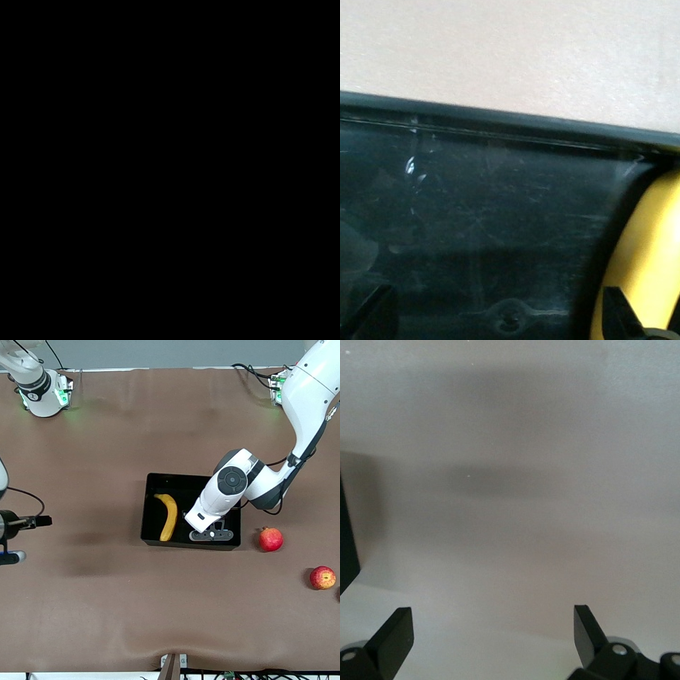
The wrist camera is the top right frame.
Checking: how far is pixel (503, 194) from my camera right now? Answer in a sentence.
That's 0.203 metres.
What's the camera's distance to the banana located at (666, 238)? Answer in a sentence.
The banana located at (666, 238) sits about 0.184 metres away.
Pixel (556, 71) to the banana located at (666, 238), how far? Answer in a sentence.
That's roughly 0.110 metres.
Would the bare box floor located at (456, 216) be more than 0.15 metres from the camera in this shot? (yes/no)
yes
What depth does the camera see pixel (618, 10) at? Tell me briefly.
About 0.198 metres from the camera.
How far do you reckon the bare box floor located at (456, 216) is from pixel (503, 194)? Tell me briefly.
0.030 metres or so.
